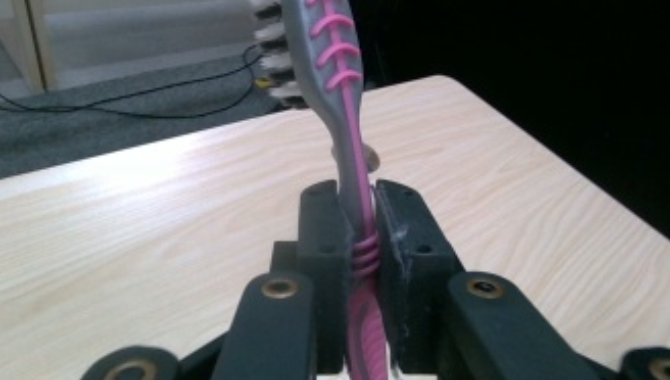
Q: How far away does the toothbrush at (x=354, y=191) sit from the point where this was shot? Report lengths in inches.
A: Judging by eye, the toothbrush at (x=354, y=191) is 3.6 inches from the camera.
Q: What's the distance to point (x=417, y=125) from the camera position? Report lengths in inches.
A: Along the camera's viewing axis, point (x=417, y=125) is 20.0 inches out.
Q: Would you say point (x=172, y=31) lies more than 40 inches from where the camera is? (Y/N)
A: Y
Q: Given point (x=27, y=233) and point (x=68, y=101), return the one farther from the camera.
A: Checking point (x=27, y=233) against point (x=68, y=101), the farther from the camera turns out to be point (x=68, y=101).
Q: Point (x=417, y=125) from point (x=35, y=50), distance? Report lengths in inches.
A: The distance separating point (x=417, y=125) and point (x=35, y=50) is roughly 48.1 inches.
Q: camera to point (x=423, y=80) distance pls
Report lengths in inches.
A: From where the picture was taken, point (x=423, y=80) is about 23.3 inches away.
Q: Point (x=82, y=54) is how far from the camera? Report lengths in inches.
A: From where the picture was taken, point (x=82, y=54) is about 58.4 inches away.
